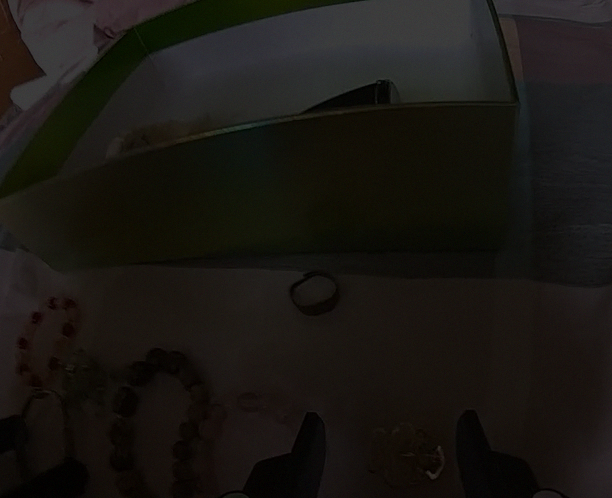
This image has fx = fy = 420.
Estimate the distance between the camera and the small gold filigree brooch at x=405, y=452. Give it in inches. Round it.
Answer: 5 inches.
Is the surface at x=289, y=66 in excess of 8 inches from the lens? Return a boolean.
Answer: True
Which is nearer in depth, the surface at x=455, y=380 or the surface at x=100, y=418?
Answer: The surface at x=455, y=380.
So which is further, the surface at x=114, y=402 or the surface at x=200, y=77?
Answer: The surface at x=200, y=77.
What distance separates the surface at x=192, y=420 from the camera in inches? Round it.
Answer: 6 inches.
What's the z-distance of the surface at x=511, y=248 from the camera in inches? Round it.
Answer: 6 inches.
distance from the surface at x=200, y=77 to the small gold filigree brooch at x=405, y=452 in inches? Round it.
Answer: 13 inches.
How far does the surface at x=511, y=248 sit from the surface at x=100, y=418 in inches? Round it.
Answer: 8 inches.
